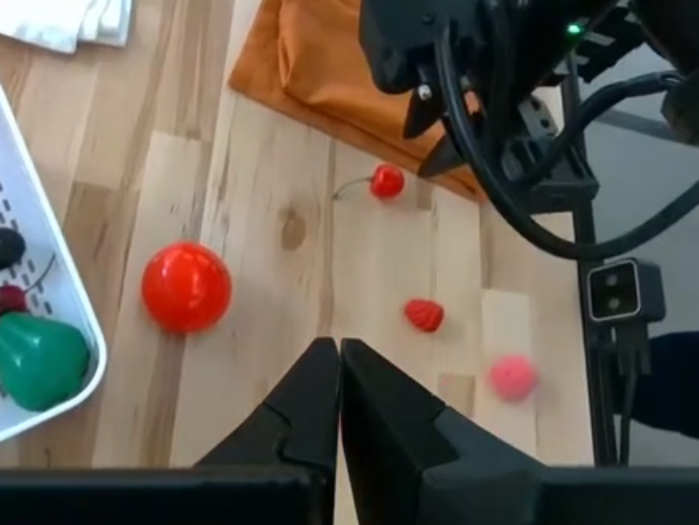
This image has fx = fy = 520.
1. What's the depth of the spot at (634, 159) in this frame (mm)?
about 1764mm
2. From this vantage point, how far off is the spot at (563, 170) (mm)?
about 279mm
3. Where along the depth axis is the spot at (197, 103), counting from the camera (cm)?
about 37.9cm
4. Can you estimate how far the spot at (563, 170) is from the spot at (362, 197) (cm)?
about 16.2cm
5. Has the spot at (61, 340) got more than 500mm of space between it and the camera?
no
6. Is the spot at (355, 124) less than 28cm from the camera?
no
